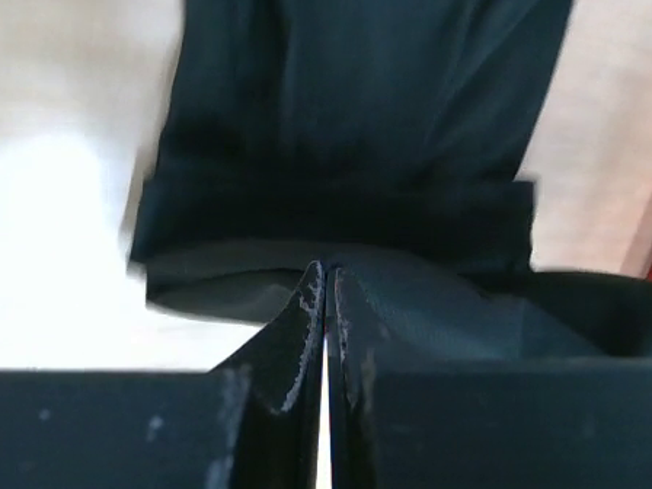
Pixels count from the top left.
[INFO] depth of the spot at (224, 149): 27 cm
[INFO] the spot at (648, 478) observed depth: 3 cm
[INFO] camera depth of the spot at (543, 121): 36 cm
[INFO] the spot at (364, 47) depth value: 27 cm
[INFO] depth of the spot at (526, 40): 32 cm
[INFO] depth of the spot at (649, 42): 37 cm
